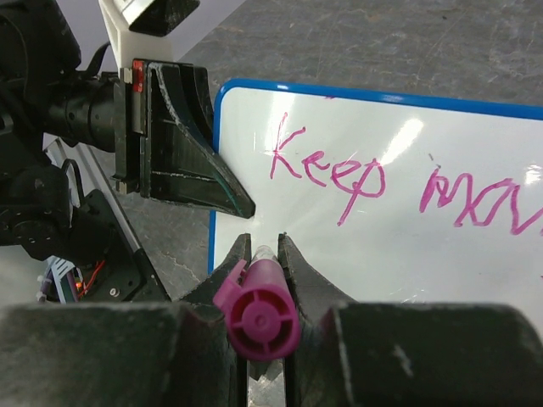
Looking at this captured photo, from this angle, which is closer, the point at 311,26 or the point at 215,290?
the point at 215,290

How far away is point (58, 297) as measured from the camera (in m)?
0.436

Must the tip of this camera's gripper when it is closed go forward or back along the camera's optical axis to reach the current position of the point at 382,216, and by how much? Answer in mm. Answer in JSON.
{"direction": "forward", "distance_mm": 54}

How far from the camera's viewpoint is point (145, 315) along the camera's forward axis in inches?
1.35

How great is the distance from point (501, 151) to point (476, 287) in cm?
7.6

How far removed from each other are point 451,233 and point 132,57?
0.768 ft

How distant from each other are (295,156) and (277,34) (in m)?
0.374

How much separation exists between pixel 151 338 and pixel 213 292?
0.055 meters

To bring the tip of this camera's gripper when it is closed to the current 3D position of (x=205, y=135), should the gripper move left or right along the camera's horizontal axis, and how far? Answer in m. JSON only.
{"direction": "left", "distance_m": 0.049}

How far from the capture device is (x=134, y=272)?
0.393m

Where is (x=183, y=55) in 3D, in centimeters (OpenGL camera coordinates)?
(-15.5, 26.7, -59.2)

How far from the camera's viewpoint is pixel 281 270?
0.344ft

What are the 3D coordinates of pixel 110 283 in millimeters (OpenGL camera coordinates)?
(-193, -96, -398)

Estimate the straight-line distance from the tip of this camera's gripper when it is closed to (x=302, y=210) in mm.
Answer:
87

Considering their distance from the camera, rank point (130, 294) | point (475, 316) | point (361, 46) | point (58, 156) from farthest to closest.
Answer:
point (58, 156)
point (361, 46)
point (130, 294)
point (475, 316)

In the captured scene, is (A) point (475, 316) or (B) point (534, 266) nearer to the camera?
(A) point (475, 316)

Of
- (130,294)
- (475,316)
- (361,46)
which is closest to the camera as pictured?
(475,316)

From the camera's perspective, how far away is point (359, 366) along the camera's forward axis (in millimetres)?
33

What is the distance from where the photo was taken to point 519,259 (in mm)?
170

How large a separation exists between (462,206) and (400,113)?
0.202ft

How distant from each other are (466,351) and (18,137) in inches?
12.55

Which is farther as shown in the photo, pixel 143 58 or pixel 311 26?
pixel 311 26

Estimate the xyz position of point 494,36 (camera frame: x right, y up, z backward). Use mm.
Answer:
(250, 186, -365)

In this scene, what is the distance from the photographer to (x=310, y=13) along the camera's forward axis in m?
0.511

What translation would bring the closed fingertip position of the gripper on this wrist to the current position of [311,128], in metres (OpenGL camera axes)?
(0.029, 0.067, -0.065)

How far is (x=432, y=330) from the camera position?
0.109ft

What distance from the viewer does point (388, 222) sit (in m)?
0.202
